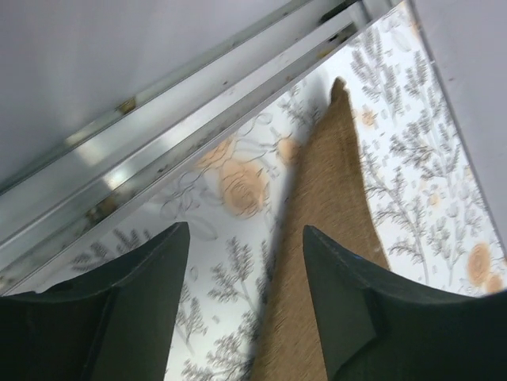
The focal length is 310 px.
The brown weave at (x=328, y=200) sideways from the fingers: how far? Report lengths in centimeters. Right by 5.1cm.
How far away from the viewer does the brown weave at (x=328, y=200) sit? Report lengths in centimeters. 19.0cm.
